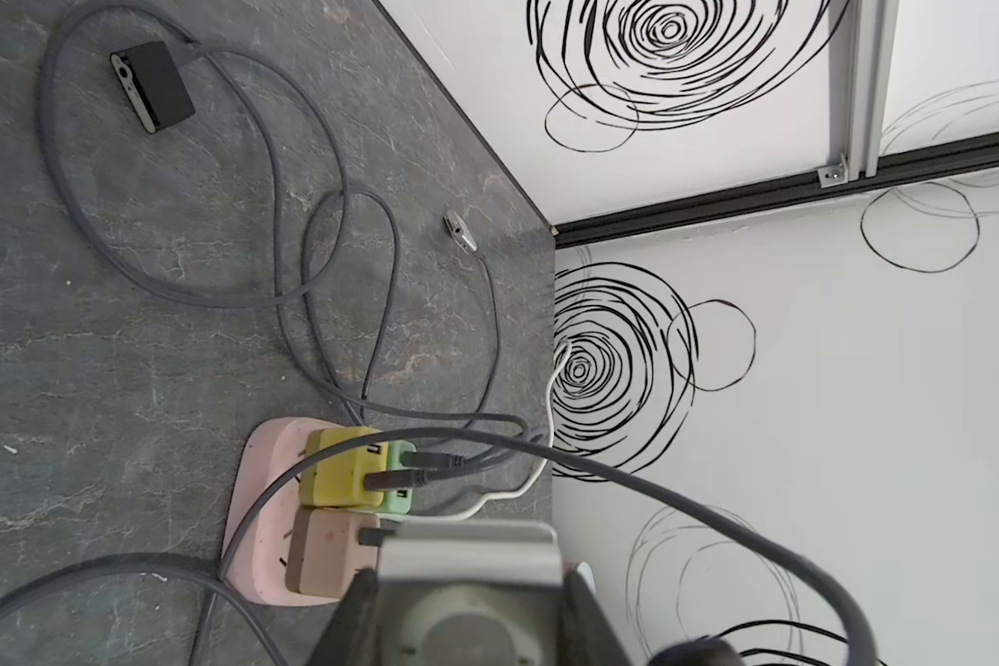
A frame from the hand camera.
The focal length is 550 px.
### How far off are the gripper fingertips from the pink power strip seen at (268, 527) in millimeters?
253 mm

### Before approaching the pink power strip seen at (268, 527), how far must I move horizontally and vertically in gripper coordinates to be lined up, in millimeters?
left by 112 mm and down by 168 mm

